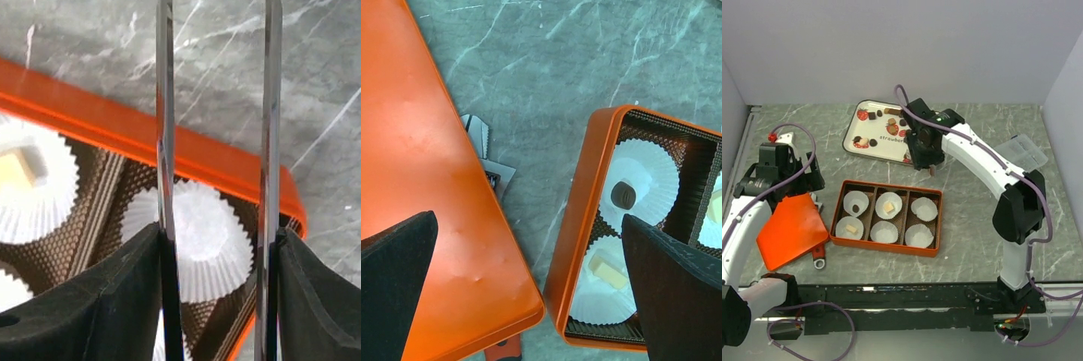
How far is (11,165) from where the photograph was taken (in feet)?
0.93

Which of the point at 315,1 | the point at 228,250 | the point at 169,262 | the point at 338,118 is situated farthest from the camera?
the point at 228,250

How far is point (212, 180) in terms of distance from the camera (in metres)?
0.24

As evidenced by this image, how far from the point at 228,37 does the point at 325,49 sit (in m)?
0.06

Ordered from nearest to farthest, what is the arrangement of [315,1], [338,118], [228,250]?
1. [315,1]
2. [338,118]
3. [228,250]

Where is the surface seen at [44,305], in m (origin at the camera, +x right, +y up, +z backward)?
(-0.024, -0.022, -0.087)

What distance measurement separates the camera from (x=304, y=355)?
0.240 ft

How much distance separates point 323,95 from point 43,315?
23.2cm

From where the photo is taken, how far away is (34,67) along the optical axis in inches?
10.97

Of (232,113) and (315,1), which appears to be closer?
(315,1)

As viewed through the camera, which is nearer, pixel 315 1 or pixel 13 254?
pixel 315 1

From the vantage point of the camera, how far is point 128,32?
10.49 inches

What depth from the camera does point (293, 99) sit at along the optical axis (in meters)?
0.28

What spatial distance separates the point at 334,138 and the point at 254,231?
0.08 metres

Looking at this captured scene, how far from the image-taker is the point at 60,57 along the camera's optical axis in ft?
0.90

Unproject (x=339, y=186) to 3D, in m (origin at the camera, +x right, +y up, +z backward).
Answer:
(0.104, -0.004, -0.299)

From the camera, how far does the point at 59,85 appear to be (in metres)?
0.28

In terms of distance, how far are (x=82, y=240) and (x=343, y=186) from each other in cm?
16.5

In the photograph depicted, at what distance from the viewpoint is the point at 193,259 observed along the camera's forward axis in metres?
0.32

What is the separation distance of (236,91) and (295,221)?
83 millimetres

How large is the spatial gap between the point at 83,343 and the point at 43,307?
1.7 centimetres

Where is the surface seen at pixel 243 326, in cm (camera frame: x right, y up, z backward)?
(3.9, -8.9, -28.8)

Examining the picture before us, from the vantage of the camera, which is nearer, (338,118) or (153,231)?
(153,231)
